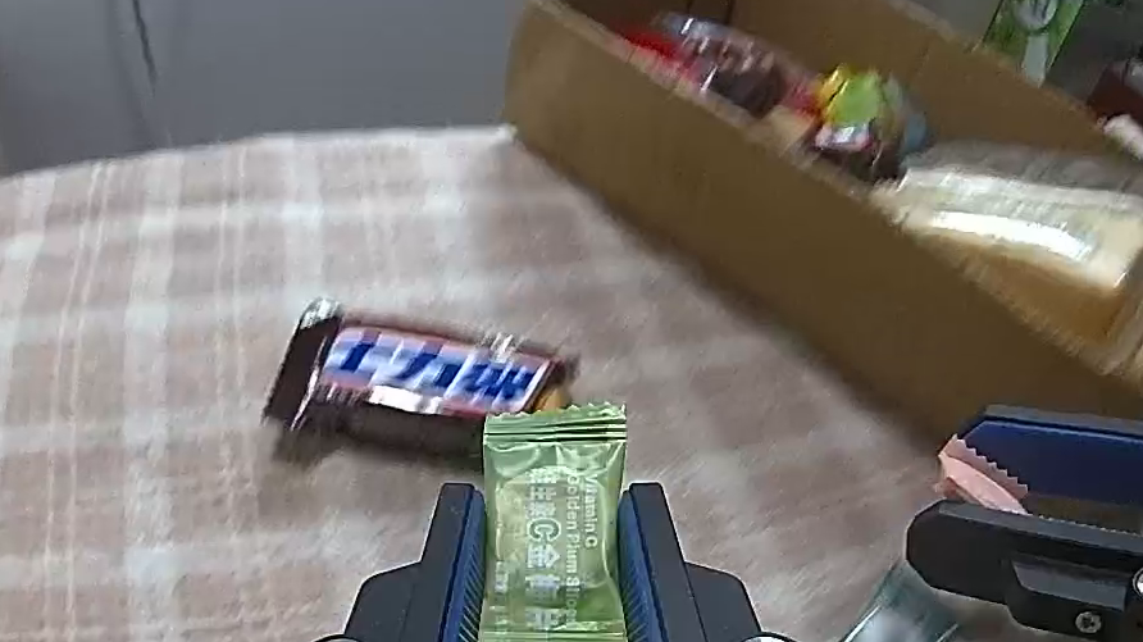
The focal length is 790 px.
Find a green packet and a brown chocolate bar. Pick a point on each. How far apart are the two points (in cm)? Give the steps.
Green packet: pixel (549, 468), depth ≈ 12.6 cm
Brown chocolate bar: pixel (363, 374), depth ≈ 18.2 cm
Offset in the image plane ≈ 4.5 cm
Depth offset = 18.2 − 12.6 = 5.6 cm
Total distance = √(offset in the image plane² + depth offset²) = √(4.5² + 5.6²) = 7.2 cm
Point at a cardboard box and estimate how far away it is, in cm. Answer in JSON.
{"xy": [925, 328], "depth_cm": 19.9}
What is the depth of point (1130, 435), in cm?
13.1
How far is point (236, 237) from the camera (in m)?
0.231
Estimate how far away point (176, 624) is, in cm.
14.9
